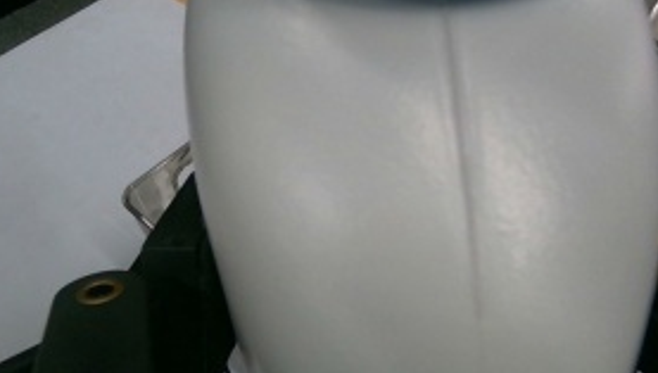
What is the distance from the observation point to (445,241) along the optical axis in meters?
0.063

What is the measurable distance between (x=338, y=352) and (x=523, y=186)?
3.1 cm

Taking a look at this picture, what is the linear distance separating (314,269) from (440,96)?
0.090 ft

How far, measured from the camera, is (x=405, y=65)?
68 mm

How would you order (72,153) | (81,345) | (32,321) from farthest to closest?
1. (72,153)
2. (32,321)
3. (81,345)

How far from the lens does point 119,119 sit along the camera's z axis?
0.427 metres

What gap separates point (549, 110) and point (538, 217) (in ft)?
0.048

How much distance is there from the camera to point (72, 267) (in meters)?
0.353

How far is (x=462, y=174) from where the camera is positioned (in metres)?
0.064

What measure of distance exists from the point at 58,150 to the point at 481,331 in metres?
0.418

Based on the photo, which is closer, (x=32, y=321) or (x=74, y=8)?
(x=32, y=321)

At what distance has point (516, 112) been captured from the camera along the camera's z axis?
6.7cm

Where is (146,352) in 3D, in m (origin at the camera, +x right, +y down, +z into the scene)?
(-0.021, 0.019, 0.061)

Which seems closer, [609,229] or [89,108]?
[609,229]

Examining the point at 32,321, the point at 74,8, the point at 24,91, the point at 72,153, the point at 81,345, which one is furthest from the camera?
the point at 74,8

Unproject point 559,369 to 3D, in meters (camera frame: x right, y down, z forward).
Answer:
(0.028, 0.022, 0.063)

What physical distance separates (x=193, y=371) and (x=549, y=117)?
0.062 m

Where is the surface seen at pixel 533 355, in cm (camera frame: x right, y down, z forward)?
(2.5, 2.0, 6.3)

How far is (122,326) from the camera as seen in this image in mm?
65

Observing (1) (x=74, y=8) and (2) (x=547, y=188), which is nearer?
(2) (x=547, y=188)

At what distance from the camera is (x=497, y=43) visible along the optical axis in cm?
6.9

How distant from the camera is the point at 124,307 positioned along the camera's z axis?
2.68 inches
